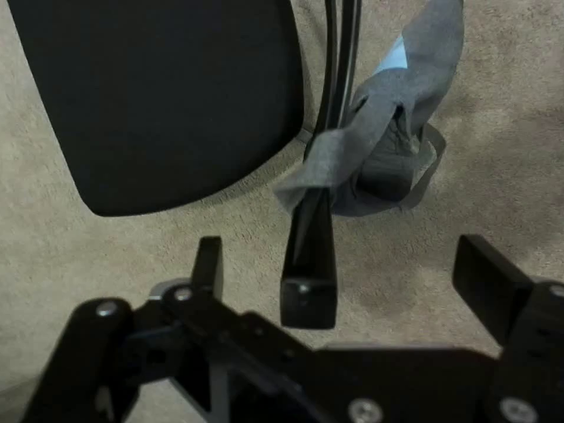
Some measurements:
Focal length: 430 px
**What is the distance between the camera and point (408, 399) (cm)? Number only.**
8.3

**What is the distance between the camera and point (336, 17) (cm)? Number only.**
30.6

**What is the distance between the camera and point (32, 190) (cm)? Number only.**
136.5

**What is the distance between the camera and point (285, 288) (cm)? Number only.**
19.7

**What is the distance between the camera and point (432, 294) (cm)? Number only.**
111.8

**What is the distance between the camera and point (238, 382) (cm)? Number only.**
9.9

